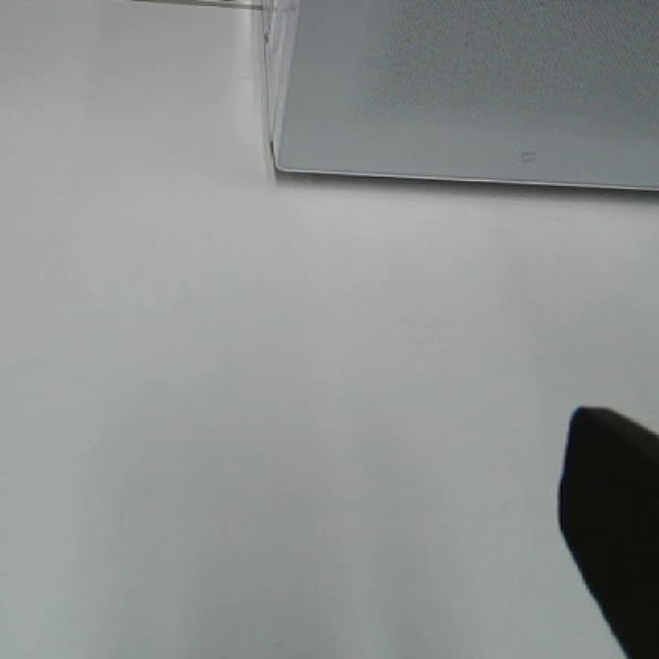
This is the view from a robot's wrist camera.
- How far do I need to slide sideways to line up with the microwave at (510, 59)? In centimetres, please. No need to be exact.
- right 16 centimetres
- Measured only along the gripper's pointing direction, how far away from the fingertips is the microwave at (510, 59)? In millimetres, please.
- 387 millimetres
